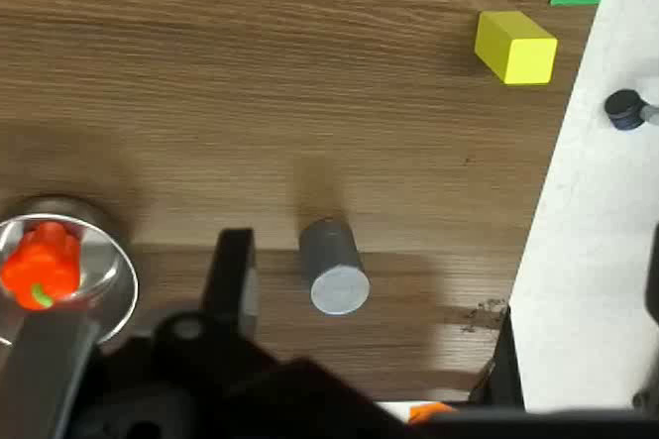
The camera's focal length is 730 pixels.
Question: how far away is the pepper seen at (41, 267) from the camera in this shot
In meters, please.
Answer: 0.486 meters

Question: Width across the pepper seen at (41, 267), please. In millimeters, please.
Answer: 56 millimeters

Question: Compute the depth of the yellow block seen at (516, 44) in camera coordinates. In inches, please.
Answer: 18.1 inches

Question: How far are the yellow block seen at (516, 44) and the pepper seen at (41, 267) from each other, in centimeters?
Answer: 34.4 centimeters

